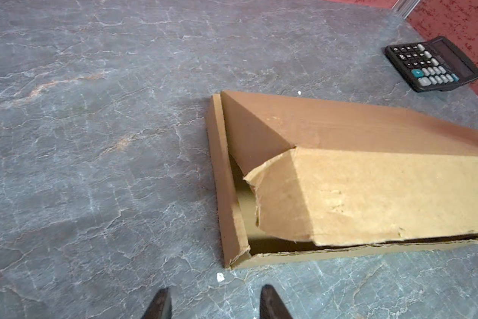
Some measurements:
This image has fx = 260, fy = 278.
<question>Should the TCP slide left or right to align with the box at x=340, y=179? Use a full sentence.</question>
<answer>To bring the tool in line with the box, nudge it right.</answer>
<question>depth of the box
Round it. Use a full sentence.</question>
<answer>In this image, the depth of the box is roughly 0.14 m.</answer>
